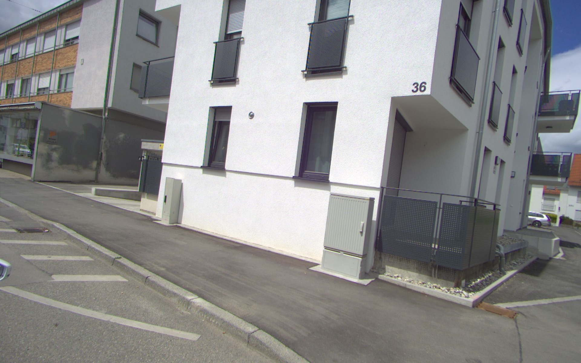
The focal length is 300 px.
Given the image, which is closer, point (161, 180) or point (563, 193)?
point (161, 180)

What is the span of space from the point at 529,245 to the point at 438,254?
8303 millimetres

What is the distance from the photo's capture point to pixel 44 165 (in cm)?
1346

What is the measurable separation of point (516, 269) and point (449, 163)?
327cm

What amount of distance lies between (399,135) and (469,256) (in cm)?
348

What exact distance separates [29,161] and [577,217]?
6182 cm

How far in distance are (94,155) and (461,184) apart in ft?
53.1

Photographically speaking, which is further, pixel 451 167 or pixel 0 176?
pixel 0 176

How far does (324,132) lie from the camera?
260 inches

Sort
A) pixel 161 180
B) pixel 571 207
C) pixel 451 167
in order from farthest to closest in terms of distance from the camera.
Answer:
pixel 571 207 > pixel 161 180 > pixel 451 167

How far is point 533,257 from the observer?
33.2 ft

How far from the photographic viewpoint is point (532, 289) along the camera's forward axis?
19.9ft

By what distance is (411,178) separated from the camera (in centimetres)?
761

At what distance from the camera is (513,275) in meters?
6.99

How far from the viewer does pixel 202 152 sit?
798 centimetres

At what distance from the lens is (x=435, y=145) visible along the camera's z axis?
289 inches

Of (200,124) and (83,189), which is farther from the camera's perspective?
(83,189)

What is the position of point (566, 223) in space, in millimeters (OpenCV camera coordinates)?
(39706, 4744, 43176)

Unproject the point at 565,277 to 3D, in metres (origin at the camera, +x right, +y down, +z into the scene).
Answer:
(7.16, 2.20, 7.81)

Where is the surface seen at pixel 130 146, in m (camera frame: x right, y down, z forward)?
(-8.94, -2.30, 16.59)

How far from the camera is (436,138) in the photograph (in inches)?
289

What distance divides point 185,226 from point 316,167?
397 centimetres

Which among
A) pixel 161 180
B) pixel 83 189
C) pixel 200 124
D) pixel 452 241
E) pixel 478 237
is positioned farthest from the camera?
pixel 83 189
